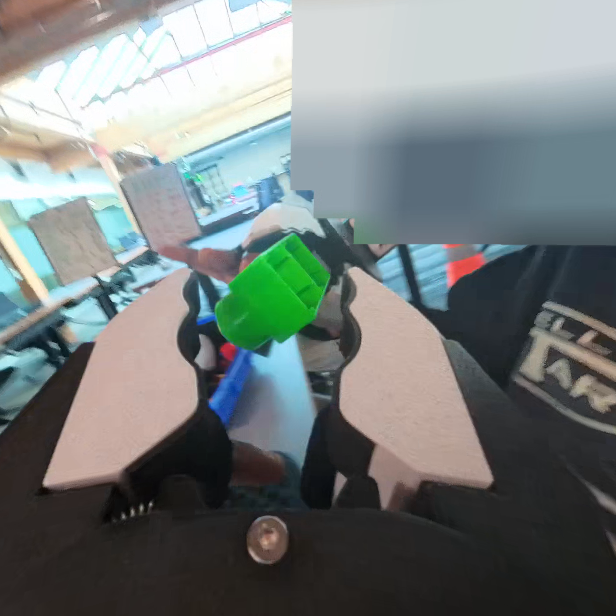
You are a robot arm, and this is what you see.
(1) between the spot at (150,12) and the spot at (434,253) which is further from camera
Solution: the spot at (150,12)
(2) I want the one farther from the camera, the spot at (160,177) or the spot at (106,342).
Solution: the spot at (160,177)
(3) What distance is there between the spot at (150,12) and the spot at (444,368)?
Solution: 184.9 in
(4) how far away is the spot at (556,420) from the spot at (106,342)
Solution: 11.4 in
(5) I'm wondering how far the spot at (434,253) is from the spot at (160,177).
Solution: 82.7 in
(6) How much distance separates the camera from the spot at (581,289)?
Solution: 10.6 in
